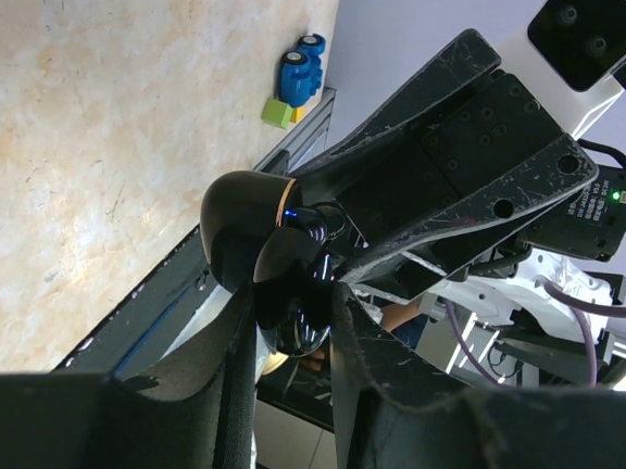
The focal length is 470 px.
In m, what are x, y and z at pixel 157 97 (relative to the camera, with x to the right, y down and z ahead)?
(-0.111, -0.098, 0.329)

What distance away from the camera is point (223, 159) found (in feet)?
1.563

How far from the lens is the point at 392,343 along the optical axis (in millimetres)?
99

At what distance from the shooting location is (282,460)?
162.22 inches

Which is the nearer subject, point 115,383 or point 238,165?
point 115,383

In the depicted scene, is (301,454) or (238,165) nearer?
(238,165)

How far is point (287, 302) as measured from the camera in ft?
0.420

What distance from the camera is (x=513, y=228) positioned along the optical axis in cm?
20.7

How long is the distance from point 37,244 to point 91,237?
0.153ft

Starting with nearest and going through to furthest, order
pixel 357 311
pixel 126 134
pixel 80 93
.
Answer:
pixel 357 311, pixel 80 93, pixel 126 134

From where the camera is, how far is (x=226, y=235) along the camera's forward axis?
13.9cm

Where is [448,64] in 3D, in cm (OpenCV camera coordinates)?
(5.9, -7.5, 20.8)

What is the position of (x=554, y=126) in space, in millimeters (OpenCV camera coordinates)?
(103, -46, 203)

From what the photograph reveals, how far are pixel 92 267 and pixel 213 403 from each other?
0.301 meters

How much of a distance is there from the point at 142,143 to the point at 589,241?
296 mm

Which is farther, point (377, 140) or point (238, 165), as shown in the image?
point (238, 165)

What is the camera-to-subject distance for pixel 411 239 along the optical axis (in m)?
0.177

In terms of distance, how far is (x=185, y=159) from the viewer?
400mm

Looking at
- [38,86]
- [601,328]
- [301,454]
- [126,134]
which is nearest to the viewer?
[38,86]

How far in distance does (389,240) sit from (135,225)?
250 millimetres

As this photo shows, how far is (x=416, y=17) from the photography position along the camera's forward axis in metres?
0.682

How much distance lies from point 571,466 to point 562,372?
54.9 centimetres

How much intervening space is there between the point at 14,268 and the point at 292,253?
21.0 cm
